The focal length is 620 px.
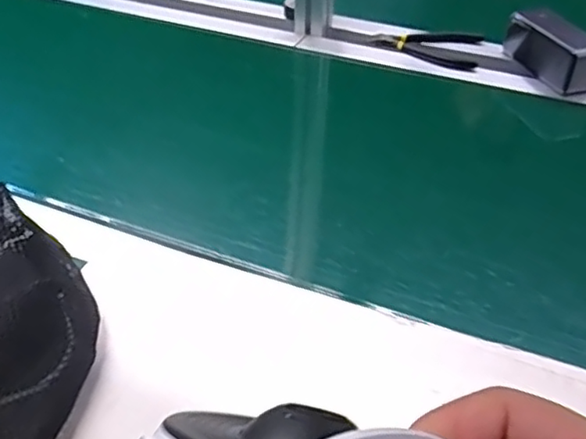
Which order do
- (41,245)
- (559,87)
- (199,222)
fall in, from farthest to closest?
(559,87), (199,222), (41,245)

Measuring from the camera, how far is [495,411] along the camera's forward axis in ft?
0.549

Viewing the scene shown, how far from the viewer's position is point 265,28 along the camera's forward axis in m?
0.849

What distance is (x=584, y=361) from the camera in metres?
0.425

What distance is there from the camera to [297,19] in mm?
840

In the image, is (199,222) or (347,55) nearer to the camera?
(199,222)

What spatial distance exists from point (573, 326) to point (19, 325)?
1.231 feet

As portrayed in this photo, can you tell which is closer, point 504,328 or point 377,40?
point 504,328

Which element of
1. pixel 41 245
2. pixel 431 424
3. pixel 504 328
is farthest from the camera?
pixel 504 328

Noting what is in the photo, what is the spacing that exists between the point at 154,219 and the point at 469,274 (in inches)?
10.44

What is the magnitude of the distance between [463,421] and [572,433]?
2.7cm

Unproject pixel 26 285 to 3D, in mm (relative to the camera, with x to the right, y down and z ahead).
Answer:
(-166, 41, 384)

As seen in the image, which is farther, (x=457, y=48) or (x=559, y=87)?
(x=457, y=48)

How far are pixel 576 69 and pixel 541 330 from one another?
373mm

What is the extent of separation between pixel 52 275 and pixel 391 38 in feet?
1.892

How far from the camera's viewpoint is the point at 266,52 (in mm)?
826

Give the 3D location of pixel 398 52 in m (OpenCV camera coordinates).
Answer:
(0.136, -0.215, 0.795)

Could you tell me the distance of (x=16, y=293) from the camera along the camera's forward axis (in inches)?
14.90

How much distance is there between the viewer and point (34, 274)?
0.390m

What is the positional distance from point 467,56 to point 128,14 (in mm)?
468

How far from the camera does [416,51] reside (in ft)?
2.629

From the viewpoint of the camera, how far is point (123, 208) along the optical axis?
553 millimetres

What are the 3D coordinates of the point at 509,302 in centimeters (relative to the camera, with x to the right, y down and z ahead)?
(16.3, 6.2, 46.3)
